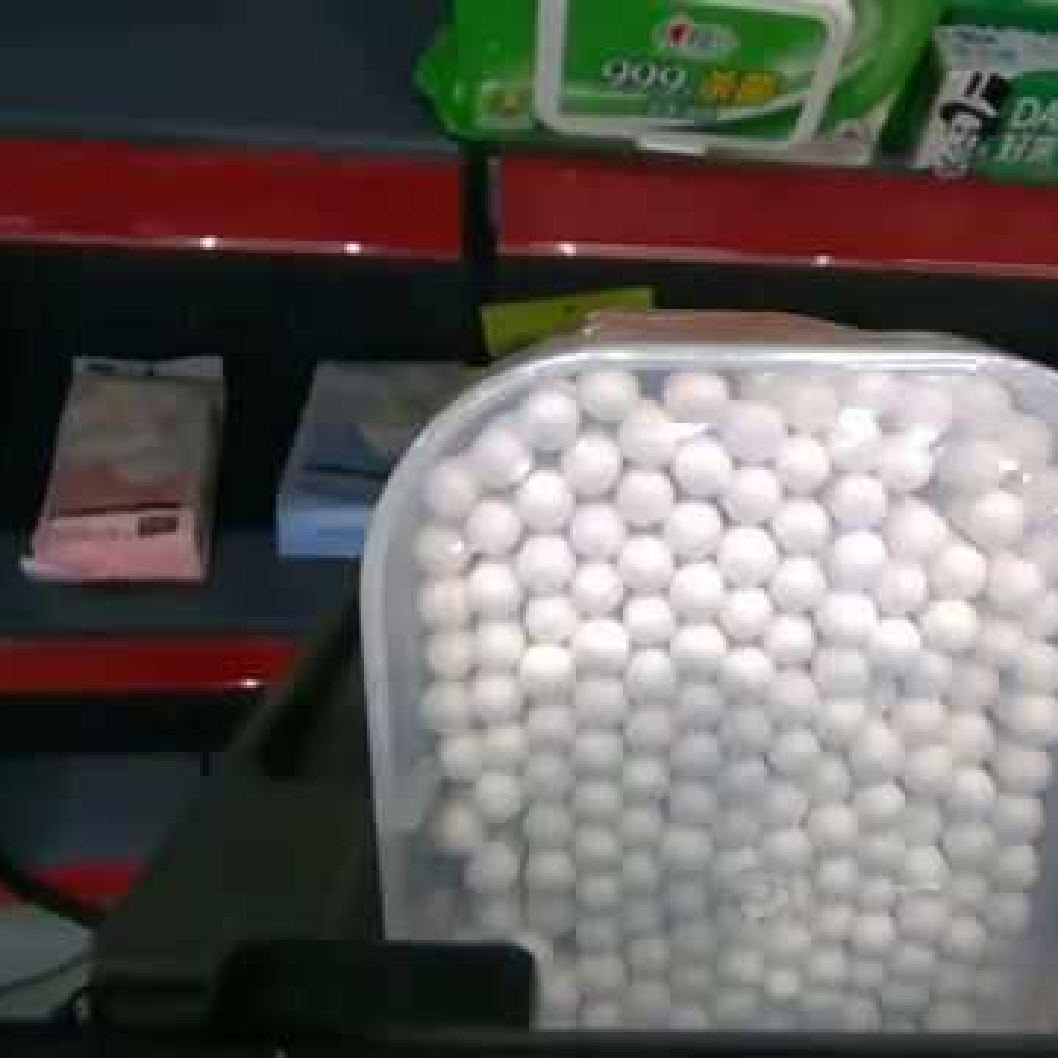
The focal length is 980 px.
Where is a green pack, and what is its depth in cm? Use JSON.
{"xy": [668, 74], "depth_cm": 37.4}
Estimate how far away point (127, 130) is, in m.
0.396
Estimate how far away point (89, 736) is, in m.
1.070
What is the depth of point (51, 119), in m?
0.392
